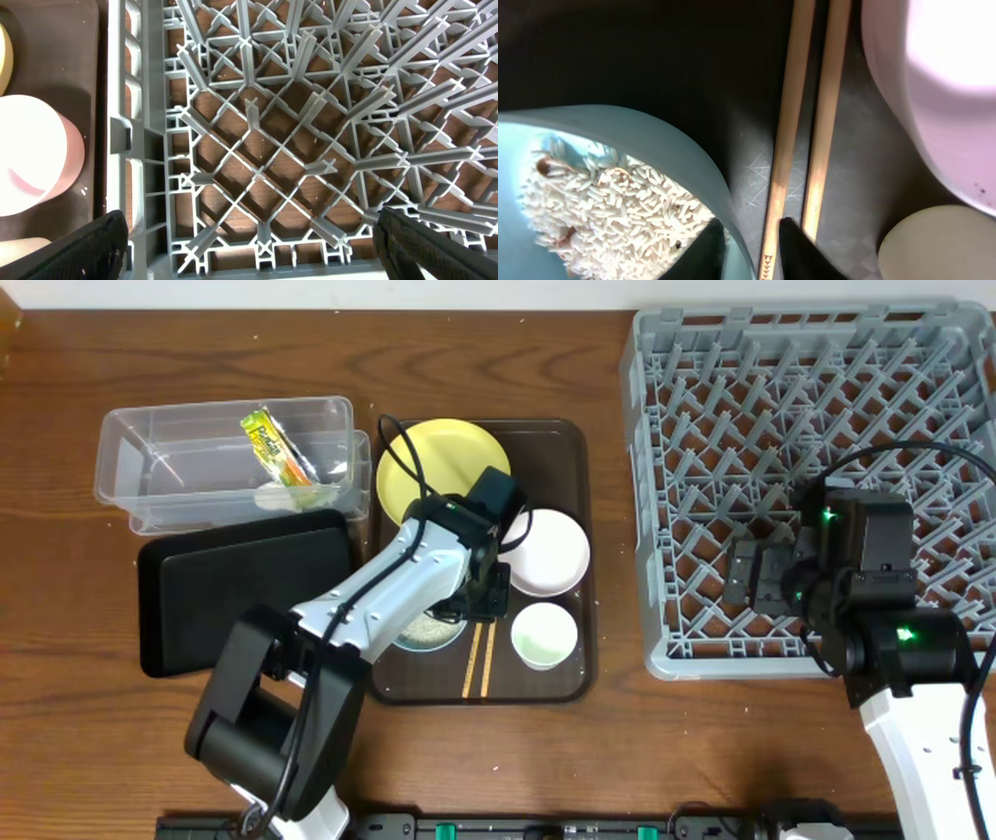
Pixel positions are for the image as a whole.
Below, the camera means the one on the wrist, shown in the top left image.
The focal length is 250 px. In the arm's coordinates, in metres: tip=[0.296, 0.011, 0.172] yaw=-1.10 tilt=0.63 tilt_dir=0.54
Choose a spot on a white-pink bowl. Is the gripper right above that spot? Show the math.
White-pink bowl: pixel (39, 156)
Where the gripper would land: (256, 205)
Gap right in the picture ≈ -0.250 m
Gap up in the picture ≈ 0.053 m
Picture right, in the arm's axes = (cos(yaw), sin(yaw)) = (cos(-1.10), sin(-1.10)) = (0.454, -0.891)
Picture up, in the arm's axes = (-sin(yaw), cos(yaw)) = (0.891, 0.454)
Move = gap right × picture right + gap up × picture up = -0.250 × (0.454, -0.891) + 0.053 × (0.891, 0.454) = (-0.066, 0.247) m
Goal = tip + move = (0.296, 0.011) + (-0.066, 0.247) = (0.230, 0.258) m
Distance to move = √((-0.066)² + 0.247²) = 0.256 m
Lined up (within 0.02 m)? 0.256 ≥ 0.02, so no
